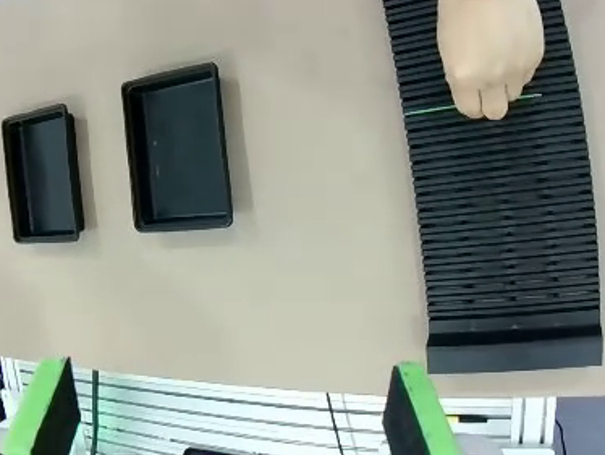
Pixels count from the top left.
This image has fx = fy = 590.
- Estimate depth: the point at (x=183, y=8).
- 66.7 centimeters, roughly.
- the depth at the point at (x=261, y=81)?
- Roughly 64.4 centimeters from the viewpoint.
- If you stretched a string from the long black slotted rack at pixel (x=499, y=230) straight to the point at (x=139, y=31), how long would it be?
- I'd say 49.8 centimeters.
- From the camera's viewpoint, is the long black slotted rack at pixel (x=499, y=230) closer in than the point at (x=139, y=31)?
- Yes.
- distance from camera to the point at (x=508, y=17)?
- Somewhere near 41.6 centimeters.
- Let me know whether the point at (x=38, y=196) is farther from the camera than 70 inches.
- No.
